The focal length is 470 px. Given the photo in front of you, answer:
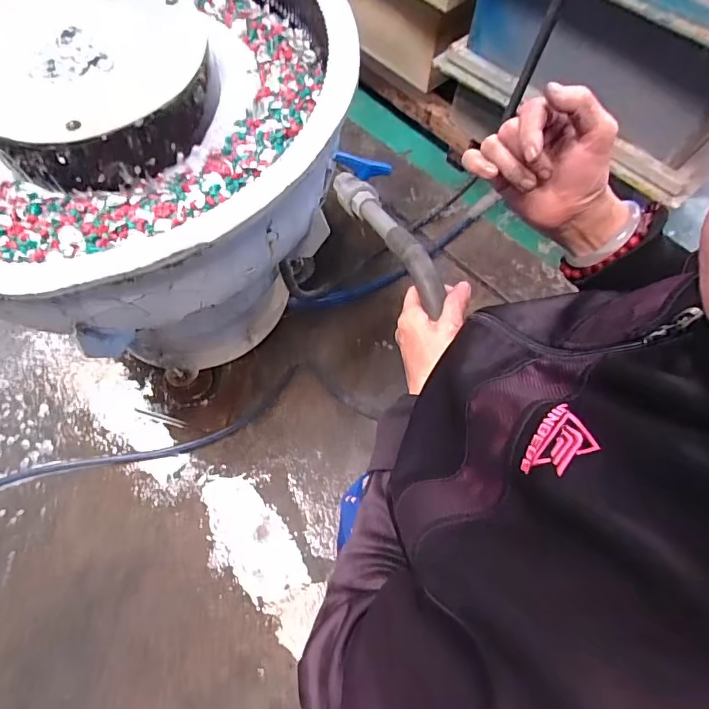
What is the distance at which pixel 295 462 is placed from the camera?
1.389 m

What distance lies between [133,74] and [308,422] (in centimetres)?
96.5

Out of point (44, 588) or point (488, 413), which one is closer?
point (488, 413)

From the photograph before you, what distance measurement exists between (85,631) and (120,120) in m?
1.212

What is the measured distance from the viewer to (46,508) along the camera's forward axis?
4.280ft

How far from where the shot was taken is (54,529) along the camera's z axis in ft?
4.224

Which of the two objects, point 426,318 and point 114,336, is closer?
point 426,318

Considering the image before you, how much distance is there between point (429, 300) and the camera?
426mm

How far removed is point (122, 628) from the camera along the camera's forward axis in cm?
116.1

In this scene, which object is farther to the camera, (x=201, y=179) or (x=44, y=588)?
(x=44, y=588)

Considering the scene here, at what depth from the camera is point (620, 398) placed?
0.206 meters

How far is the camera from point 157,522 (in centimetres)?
131.0

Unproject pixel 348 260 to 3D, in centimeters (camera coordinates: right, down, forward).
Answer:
(-2.4, -32.1, 160.3)

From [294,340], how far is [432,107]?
48.95 inches

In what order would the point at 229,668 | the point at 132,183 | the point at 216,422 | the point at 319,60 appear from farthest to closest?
1. the point at 216,422
2. the point at 229,668
3. the point at 319,60
4. the point at 132,183

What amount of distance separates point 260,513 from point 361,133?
149.5 centimetres

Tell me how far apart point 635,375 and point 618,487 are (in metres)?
0.065

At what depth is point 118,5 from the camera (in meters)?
0.854

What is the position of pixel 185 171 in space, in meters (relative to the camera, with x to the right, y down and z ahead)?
(-0.313, -0.338, 0.847)

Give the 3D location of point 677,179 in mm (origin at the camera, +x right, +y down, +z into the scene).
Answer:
(957, -521, 1452)

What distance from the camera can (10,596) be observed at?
48.24 inches

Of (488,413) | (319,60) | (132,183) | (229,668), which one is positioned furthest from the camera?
(229,668)

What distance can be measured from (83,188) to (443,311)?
73.6 centimetres
